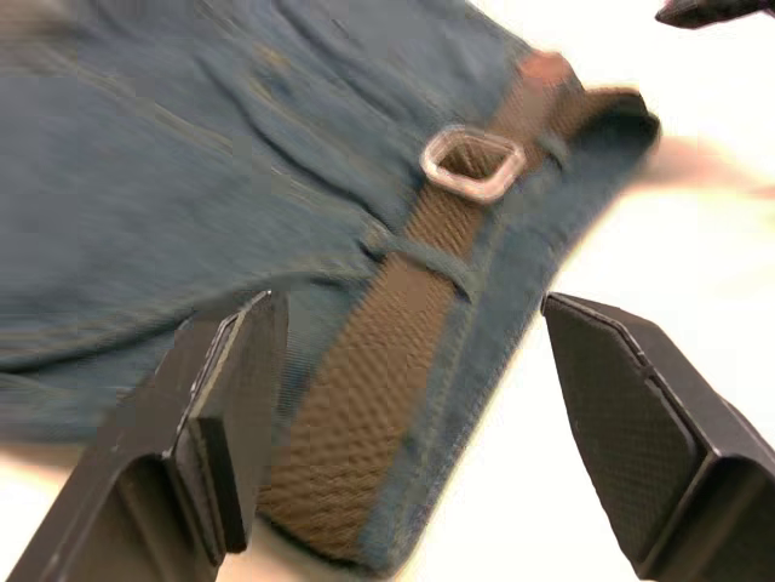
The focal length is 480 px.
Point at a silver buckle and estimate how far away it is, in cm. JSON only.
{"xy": [488, 190], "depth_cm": 25.0}
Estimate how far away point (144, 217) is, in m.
0.21
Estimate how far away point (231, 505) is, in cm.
6.5
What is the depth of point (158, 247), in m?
0.20
